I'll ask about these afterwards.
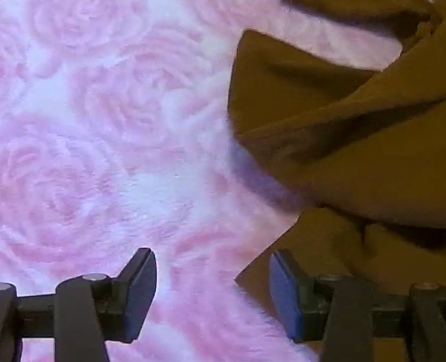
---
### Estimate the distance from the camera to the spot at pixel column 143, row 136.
30.5 cm.

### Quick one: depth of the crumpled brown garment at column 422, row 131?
26.0 cm.

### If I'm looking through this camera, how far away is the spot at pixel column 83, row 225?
26.8 cm.

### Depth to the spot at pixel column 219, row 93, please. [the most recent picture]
33.2 cm.

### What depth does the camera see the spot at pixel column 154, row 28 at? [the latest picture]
36.1 cm.

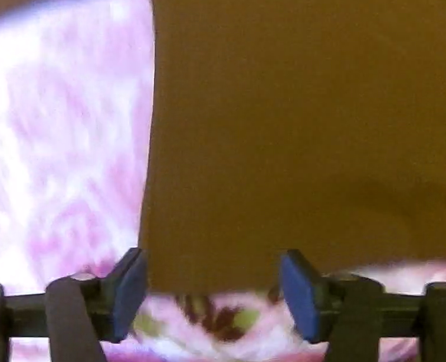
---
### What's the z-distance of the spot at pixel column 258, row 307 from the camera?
27.9 cm.

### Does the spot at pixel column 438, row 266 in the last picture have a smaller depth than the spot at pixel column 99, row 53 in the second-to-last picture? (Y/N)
Y.

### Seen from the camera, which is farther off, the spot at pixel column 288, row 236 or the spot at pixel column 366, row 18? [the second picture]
The spot at pixel column 366, row 18.

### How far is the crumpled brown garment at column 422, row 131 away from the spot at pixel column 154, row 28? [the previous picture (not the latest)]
23.5 cm.

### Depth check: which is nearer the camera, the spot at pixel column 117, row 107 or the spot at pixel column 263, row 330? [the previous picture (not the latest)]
The spot at pixel column 263, row 330.

